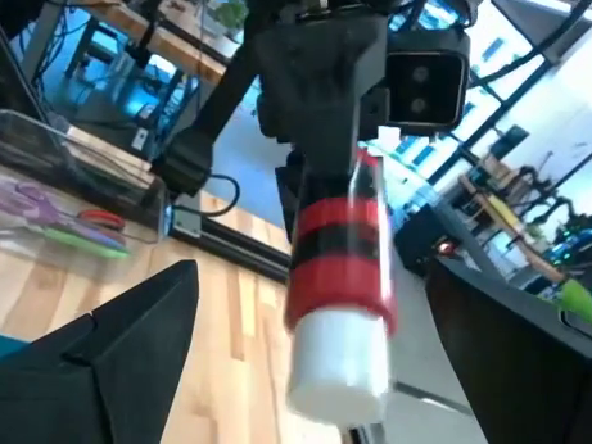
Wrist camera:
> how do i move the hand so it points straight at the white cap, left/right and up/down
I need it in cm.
right: 0.3, then down: 1.4
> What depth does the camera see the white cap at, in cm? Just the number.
9.7
